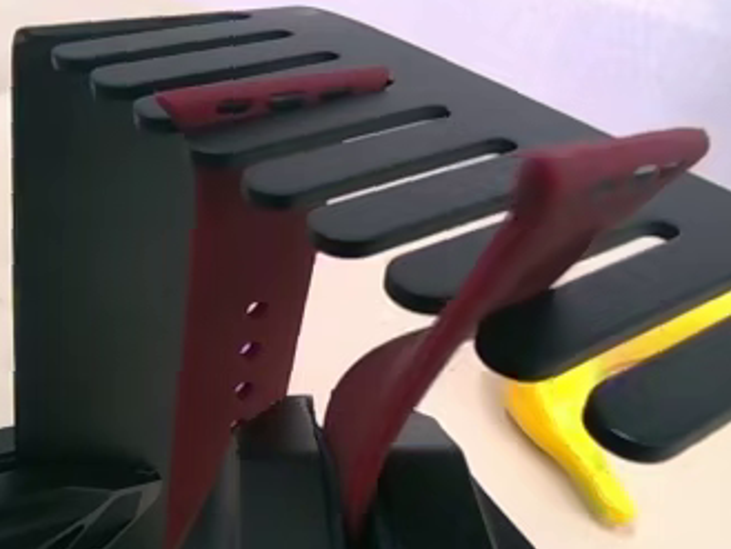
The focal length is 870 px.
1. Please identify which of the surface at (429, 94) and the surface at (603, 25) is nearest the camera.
surface at (429, 94)
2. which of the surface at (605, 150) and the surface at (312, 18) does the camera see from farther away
surface at (312, 18)
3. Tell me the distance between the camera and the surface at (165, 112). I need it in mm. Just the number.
91
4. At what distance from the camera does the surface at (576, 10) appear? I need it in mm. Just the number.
803
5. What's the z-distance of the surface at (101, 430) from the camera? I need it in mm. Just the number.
140
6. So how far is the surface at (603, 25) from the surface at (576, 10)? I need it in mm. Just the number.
26
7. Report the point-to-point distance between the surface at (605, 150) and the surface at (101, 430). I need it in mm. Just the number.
102
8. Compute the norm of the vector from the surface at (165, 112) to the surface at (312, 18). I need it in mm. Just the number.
41
